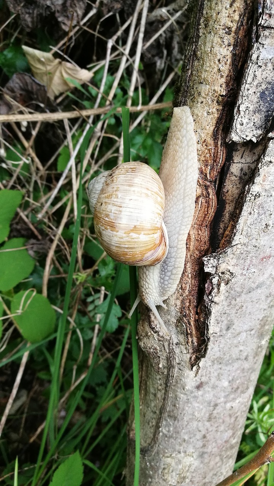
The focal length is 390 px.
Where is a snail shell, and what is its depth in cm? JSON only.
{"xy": [130, 214], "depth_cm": 14.2}
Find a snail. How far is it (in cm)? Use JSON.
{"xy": [150, 213], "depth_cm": 14.4}
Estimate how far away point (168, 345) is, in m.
0.15
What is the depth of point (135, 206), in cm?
14.2
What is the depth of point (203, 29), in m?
0.13
